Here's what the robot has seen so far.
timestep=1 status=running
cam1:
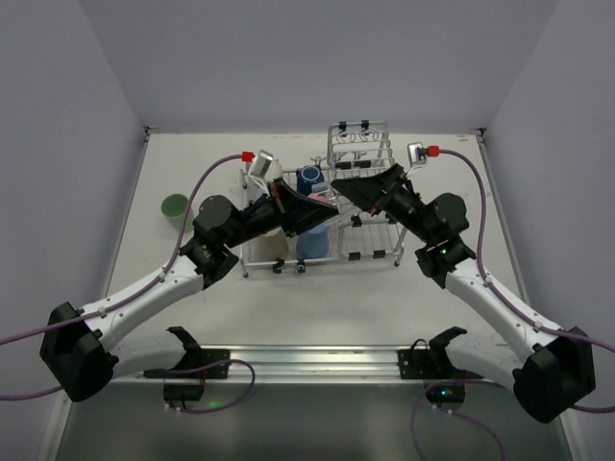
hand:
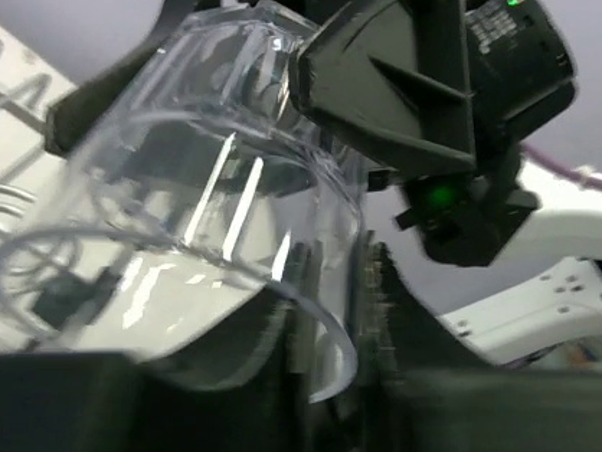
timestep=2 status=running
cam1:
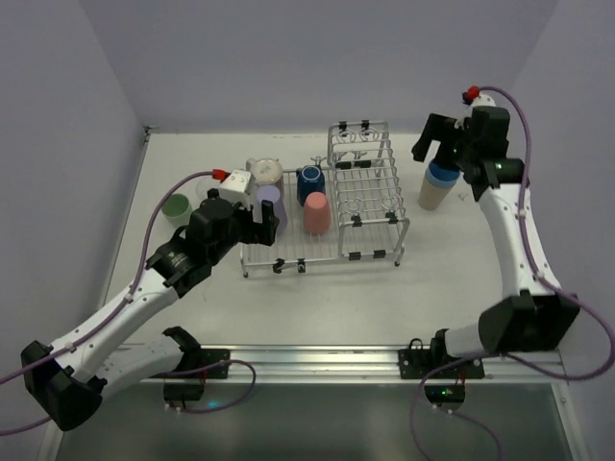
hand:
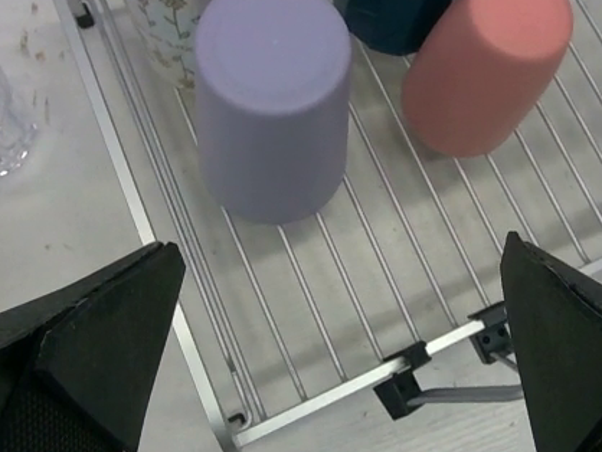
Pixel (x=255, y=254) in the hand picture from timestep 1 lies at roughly 0.11 metres from the camera.
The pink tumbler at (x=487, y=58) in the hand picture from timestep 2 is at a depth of 0.25 metres.
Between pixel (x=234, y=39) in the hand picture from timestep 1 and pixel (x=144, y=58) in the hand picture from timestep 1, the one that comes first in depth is pixel (x=234, y=39) in the hand picture from timestep 1.
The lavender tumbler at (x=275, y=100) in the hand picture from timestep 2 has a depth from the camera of 0.21 metres.
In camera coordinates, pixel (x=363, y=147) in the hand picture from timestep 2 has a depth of 0.39 metres.
